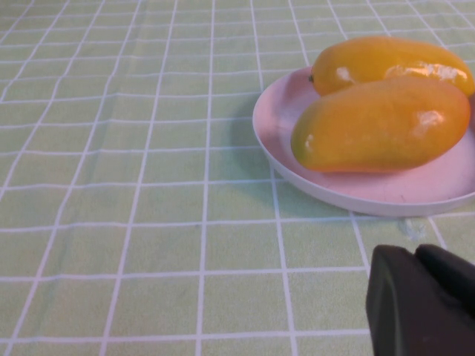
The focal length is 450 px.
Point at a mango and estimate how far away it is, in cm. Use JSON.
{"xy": [390, 125], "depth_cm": 27.4}
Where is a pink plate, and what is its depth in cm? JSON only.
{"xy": [438, 187], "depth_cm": 30.2}
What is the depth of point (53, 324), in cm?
24.0
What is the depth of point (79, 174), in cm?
33.0
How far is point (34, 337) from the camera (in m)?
0.23
